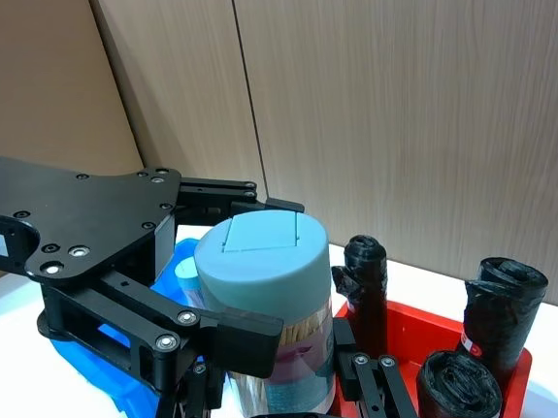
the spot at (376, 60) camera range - 19 in
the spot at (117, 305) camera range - 4 in
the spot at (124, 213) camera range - 6 in
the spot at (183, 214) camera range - 7 in
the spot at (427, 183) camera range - 20 in
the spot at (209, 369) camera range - 5 in
